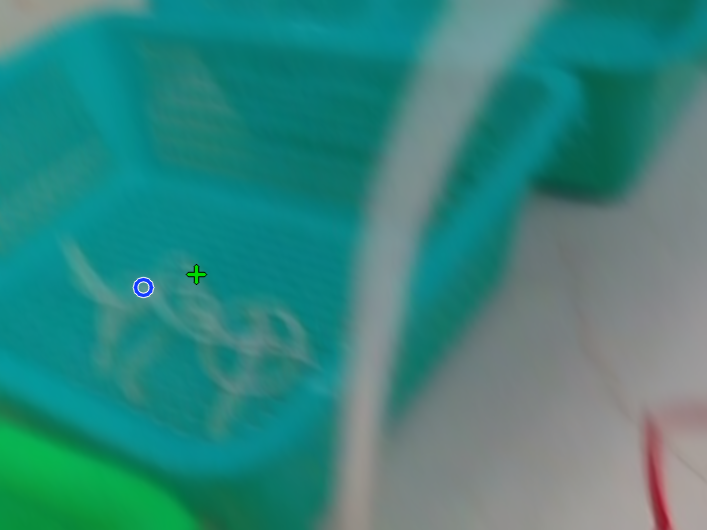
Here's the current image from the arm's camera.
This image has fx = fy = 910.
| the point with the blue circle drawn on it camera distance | 51 cm |
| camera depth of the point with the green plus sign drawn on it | 51 cm |
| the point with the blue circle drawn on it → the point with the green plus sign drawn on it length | 3 cm |
